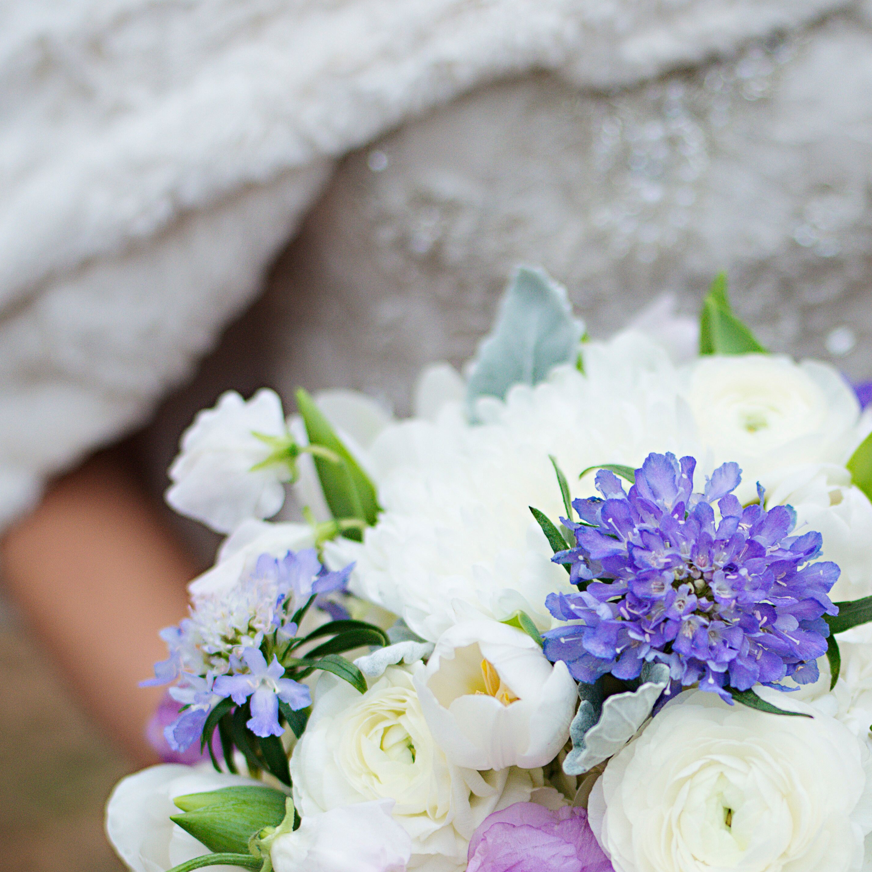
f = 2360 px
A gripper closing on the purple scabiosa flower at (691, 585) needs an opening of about 6.0 cm.
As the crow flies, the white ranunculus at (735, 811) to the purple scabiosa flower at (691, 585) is 4.9 cm.
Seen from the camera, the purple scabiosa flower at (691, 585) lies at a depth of 50.1 cm.
